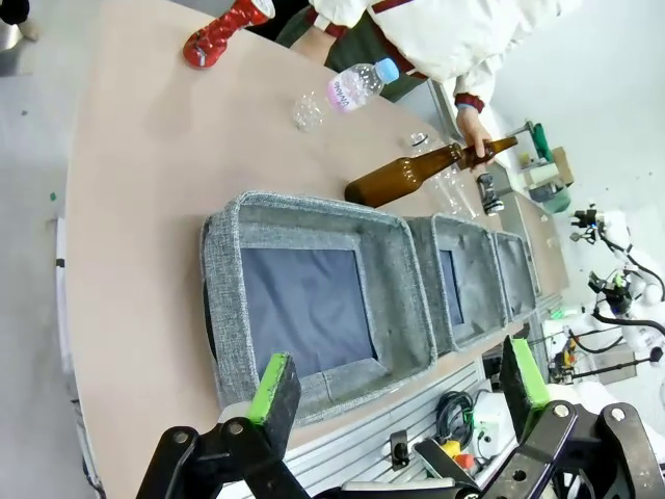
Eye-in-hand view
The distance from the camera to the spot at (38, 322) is 83.9 cm.
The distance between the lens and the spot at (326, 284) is 49.3 cm.
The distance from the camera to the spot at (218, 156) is 42.7 cm.
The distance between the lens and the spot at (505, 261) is 102.7 cm.
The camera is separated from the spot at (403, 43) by 70.7 cm.
